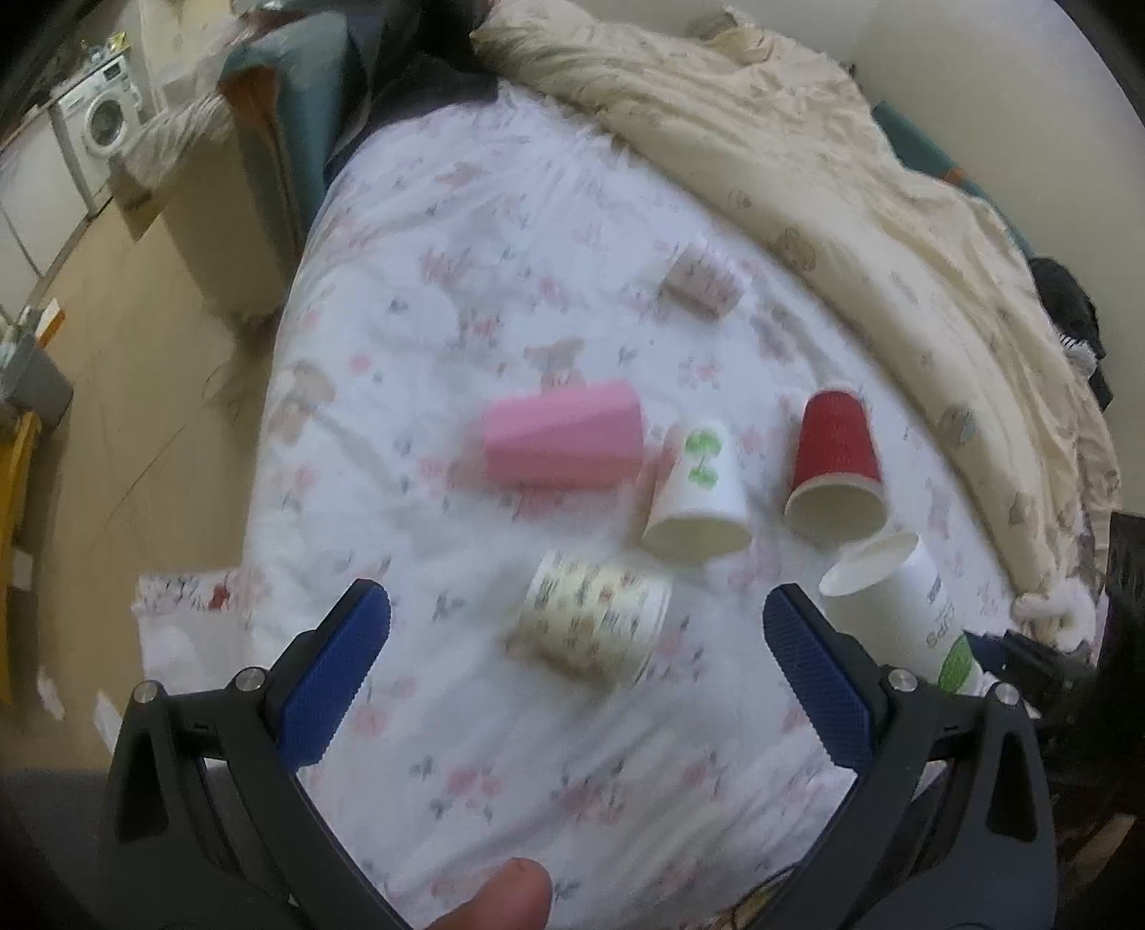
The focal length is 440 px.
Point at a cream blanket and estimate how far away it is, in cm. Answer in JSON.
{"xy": [859, 179], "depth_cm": 56.9}
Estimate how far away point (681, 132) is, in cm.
46.5
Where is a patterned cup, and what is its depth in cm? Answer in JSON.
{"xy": [595, 619], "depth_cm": 21.1}
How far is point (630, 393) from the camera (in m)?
0.27
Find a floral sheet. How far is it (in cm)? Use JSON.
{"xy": [459, 716], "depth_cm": 21.5}
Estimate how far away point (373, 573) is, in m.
0.24
